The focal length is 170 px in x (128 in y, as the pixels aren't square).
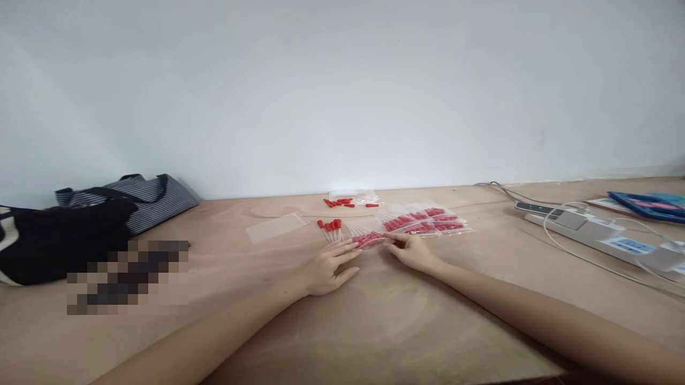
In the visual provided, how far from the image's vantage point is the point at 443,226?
17.14 inches

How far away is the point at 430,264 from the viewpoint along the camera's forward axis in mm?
270

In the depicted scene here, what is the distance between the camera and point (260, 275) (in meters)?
0.32

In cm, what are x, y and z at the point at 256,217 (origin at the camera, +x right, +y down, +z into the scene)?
(-29.4, 10.3, 53.1)

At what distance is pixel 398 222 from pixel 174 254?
0.55 metres

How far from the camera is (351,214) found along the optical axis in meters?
0.53

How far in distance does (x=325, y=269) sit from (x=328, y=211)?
0.976 feet

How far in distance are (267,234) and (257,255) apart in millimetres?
80

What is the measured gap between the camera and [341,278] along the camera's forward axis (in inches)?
11.19

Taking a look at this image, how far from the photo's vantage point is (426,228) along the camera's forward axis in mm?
422

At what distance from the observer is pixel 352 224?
466mm

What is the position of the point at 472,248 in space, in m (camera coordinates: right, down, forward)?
(0.262, 0.159, 0.364)

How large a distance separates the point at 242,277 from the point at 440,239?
425 mm

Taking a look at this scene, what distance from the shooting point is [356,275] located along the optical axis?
308 mm

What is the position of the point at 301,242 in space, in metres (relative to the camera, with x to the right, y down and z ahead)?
(-0.116, 0.157, 0.401)

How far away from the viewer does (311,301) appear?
0.27 meters
